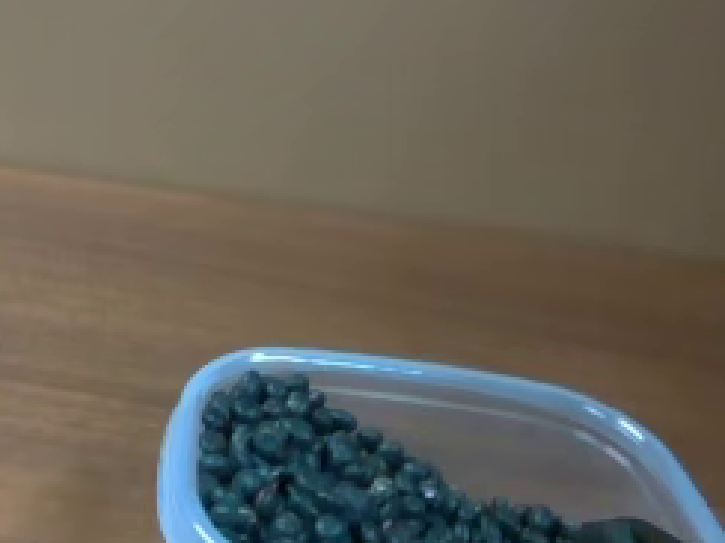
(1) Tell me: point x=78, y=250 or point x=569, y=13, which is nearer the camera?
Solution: point x=78, y=250
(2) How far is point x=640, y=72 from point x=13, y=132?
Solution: 39.2cm
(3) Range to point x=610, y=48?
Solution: 62.2cm
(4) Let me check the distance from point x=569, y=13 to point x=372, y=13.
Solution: 11.5cm
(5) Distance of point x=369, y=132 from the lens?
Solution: 62.8cm
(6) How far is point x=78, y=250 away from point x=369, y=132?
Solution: 20.7cm
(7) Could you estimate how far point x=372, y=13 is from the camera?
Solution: 59.3cm
